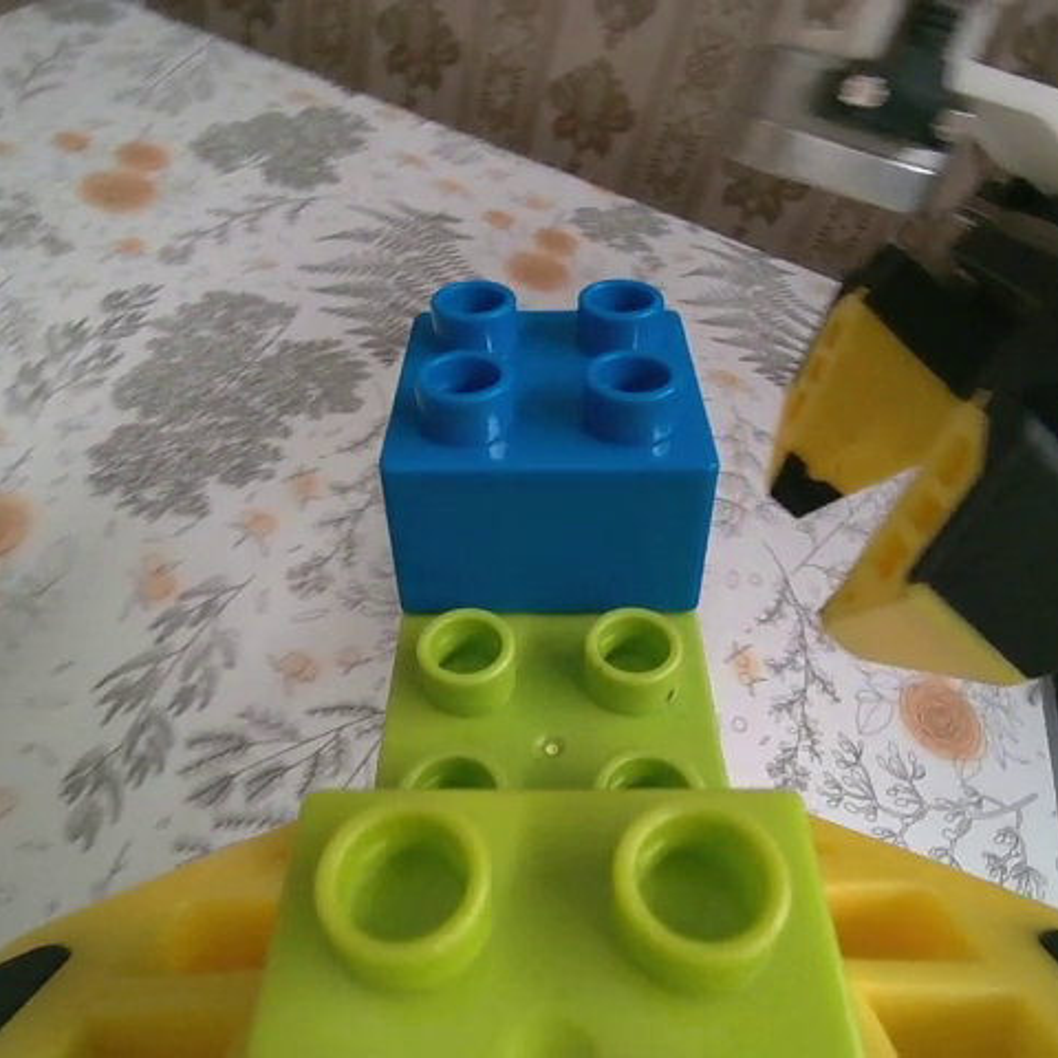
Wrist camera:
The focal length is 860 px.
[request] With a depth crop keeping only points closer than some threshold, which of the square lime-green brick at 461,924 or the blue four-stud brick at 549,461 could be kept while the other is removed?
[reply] The square lime-green brick.
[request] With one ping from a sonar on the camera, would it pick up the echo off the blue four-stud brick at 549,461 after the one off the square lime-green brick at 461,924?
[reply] Yes.
